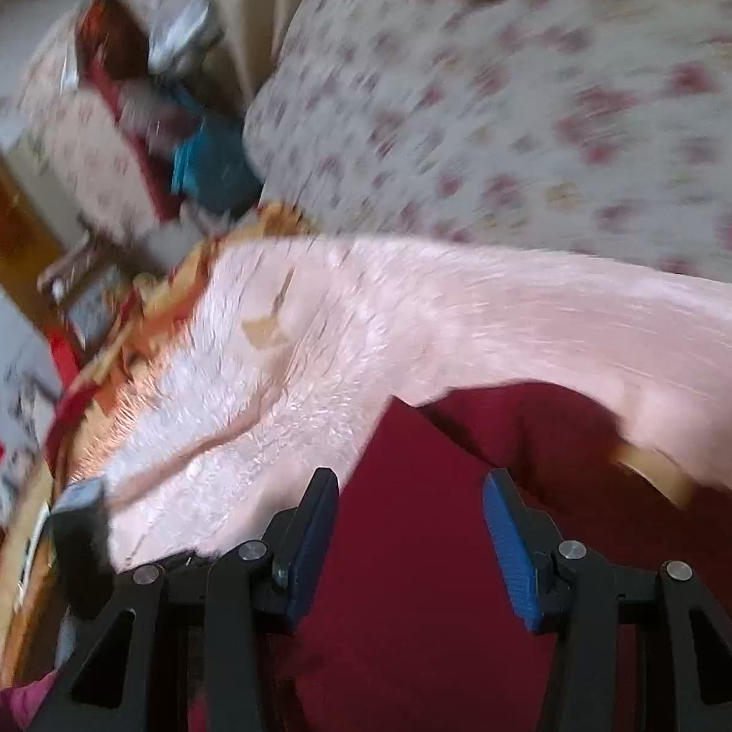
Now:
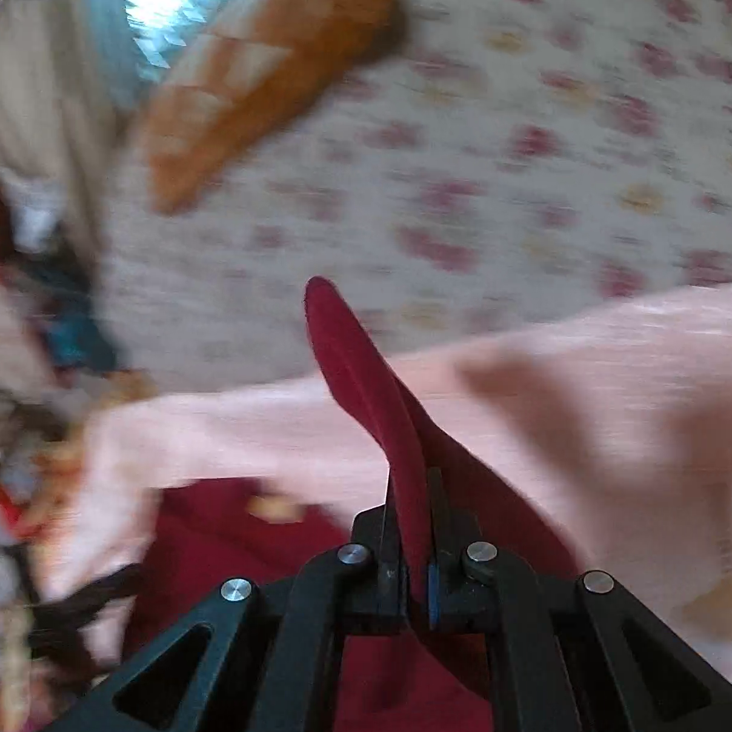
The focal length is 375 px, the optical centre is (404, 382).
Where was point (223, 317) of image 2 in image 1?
[544, 142]
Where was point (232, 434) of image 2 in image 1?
[509, 317]
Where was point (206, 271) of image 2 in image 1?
[522, 74]
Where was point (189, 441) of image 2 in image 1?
[388, 307]
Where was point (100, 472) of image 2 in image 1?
[210, 324]
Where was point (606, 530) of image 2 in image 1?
out of view
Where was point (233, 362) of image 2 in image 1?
[545, 211]
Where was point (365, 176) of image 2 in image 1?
out of view
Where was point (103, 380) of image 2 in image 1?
[217, 217]
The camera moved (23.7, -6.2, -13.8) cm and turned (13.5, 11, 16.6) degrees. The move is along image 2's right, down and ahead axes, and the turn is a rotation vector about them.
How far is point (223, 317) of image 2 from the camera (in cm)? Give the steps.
Match in image 1: (544, 142)
Lens distortion: too large to triangulate
Depth ≈ 42.4 cm
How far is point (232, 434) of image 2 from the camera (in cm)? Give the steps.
Match in image 1: (509, 317)
Lens distortion: too large to triangulate
Depth ≈ 43.7 cm
